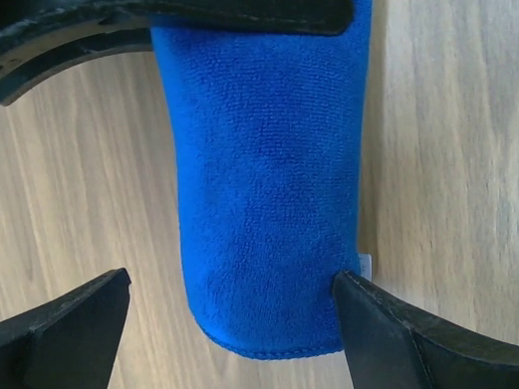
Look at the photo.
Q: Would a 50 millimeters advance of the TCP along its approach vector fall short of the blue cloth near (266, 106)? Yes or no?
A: no
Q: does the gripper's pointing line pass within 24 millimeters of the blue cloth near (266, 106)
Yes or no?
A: no
